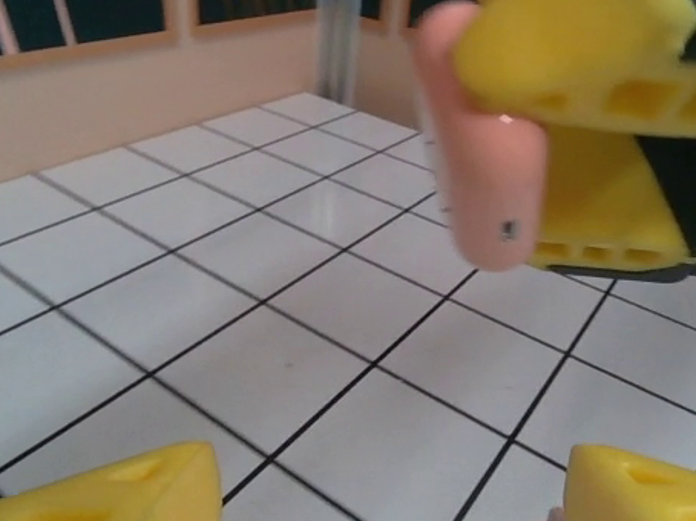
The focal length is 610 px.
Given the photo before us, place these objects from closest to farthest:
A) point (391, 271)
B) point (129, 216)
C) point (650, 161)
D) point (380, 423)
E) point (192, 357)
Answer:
point (650, 161) → point (380, 423) → point (192, 357) → point (391, 271) → point (129, 216)

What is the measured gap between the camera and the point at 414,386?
389mm

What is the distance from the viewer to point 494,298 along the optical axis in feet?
1.566

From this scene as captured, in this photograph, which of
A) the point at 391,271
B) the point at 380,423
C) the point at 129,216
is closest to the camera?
the point at 380,423

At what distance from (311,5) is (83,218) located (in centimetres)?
45.5

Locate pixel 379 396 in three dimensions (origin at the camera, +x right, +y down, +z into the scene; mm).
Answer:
(20, 85, 380)

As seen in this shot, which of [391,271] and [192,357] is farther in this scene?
[391,271]

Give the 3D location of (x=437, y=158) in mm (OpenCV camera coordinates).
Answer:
(19, -21, 125)

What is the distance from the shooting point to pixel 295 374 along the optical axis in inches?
15.38

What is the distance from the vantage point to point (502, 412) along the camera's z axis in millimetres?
375

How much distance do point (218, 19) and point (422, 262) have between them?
0.395 metres

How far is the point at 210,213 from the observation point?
21.86 inches

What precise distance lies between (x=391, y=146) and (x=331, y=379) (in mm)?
404

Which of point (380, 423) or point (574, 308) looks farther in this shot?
point (574, 308)

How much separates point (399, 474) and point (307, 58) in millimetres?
660

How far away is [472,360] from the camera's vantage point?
16.28 inches

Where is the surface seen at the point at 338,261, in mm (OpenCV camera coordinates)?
(-8, 1, 505)

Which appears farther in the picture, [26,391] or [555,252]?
[26,391]

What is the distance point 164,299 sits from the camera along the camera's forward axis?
1.460ft

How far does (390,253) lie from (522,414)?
0.193m

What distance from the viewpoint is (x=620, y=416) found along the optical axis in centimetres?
37.8

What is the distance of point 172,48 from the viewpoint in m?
0.664

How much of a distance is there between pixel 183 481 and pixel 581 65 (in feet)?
0.278
